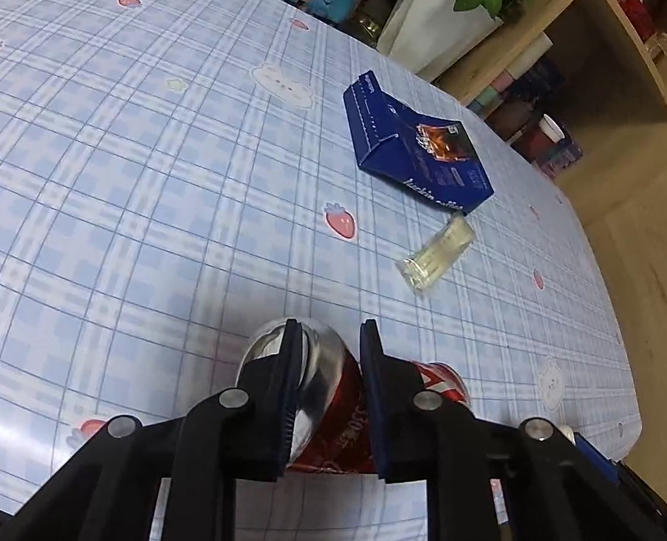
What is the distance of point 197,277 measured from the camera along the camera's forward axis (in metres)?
0.189

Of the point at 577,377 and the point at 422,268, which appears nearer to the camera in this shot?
the point at 422,268

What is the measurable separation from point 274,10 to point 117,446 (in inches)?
19.74

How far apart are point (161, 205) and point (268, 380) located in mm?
145

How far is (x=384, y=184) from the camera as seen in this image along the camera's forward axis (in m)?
0.322

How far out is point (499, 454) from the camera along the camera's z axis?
0.231ft

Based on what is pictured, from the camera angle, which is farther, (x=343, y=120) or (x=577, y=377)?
(x=577, y=377)

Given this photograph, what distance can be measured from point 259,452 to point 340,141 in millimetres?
291

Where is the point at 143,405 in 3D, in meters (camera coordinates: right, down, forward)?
(-0.085, 0.063, 0.144)

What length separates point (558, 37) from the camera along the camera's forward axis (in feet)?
2.263

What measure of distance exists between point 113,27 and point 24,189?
0.625 ft

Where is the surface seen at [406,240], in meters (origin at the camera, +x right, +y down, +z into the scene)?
(0.060, -0.024, 0.300)

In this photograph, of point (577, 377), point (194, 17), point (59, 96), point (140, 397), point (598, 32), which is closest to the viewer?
point (140, 397)

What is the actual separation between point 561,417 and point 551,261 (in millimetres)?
248

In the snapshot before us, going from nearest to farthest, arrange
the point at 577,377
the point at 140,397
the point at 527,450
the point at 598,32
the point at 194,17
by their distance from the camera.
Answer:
the point at 527,450 → the point at 140,397 → the point at 194,17 → the point at 577,377 → the point at 598,32

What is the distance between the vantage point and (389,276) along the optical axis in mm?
269

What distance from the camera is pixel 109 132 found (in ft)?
0.629

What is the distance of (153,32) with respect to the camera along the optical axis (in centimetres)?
25.3

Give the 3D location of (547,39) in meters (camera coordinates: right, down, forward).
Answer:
(0.382, -0.395, 0.476)

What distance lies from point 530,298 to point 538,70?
2.315 ft

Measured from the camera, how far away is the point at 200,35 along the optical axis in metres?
0.286

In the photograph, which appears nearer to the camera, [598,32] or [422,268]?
[422,268]

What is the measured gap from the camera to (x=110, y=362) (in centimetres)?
14.4
